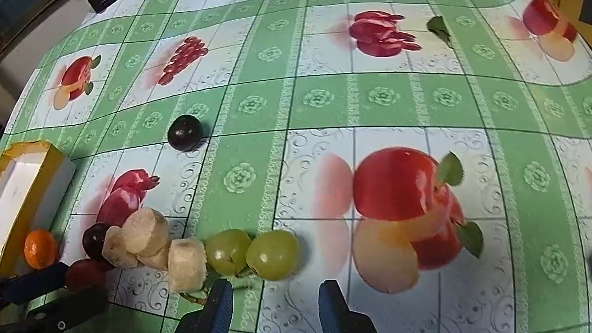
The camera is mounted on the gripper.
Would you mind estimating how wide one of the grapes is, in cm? 2.9
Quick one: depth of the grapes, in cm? 15.2
